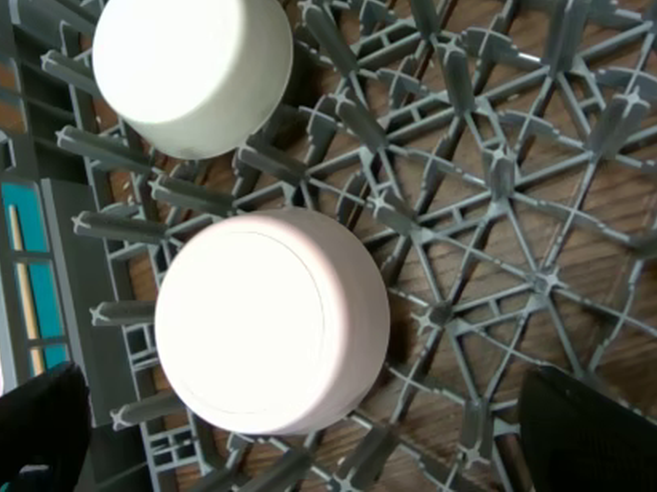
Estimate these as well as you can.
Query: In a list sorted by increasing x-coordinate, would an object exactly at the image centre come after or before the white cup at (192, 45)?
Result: after
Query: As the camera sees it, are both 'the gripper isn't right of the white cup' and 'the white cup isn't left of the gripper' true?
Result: no
